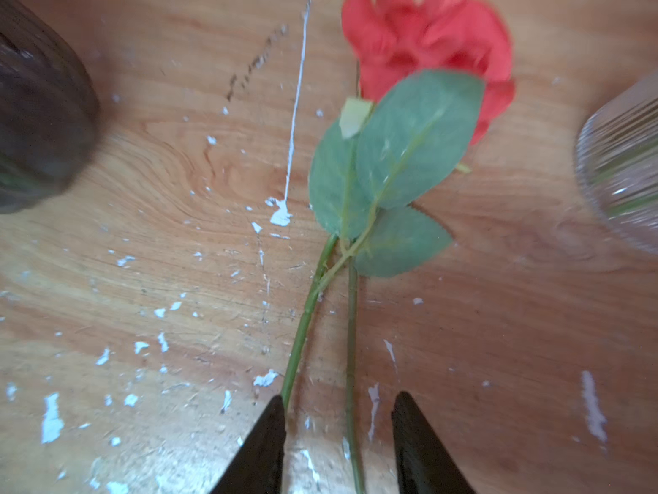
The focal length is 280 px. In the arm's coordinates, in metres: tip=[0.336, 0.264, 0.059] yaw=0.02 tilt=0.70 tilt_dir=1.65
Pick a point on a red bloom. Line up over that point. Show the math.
Red bloom: pixel (406, 37)
Where the gripper would land: (342, 379)
Offset right in the picture ≈ 0.029 m
Offset up in the picture ≈ 0.131 m
Picture right, in the arm's axes = (cos(yaw), sin(yaw)) = (cos(0.02), sin(0.02)) = (1.000, 0.020)
Picture up, in the arm's axes = (-sin(yaw), cos(yaw)) = (-0.020, 1.000)
Move = offset right × picture right + offset up × picture up = 0.029 × (1.000, 0.020) + 0.131 × (-0.020, 1.000) = (0.026, 0.132) m
Goal = tip + move = (0.336, 0.264) + (0.026, 0.132) = (0.362, 0.396) m
Length of the move = √(0.026² + 0.132²) = 0.135 m
Already lined up (within 0.02 m)? 0.135 ≥ 0.02, so no
